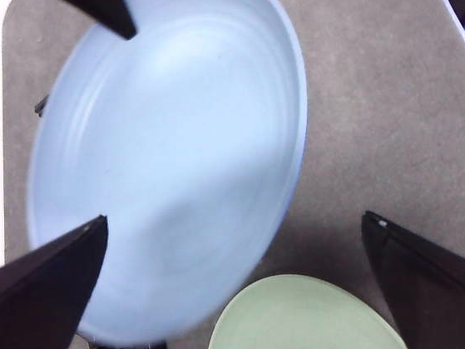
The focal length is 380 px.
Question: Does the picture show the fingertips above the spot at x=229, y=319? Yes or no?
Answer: Yes.

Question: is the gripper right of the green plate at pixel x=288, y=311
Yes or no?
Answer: No.

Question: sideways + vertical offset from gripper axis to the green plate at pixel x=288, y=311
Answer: Right by 45 millimetres and down by 176 millimetres.

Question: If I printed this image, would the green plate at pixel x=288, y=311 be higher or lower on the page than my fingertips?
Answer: Lower.

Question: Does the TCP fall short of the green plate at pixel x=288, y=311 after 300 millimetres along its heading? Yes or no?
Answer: No.

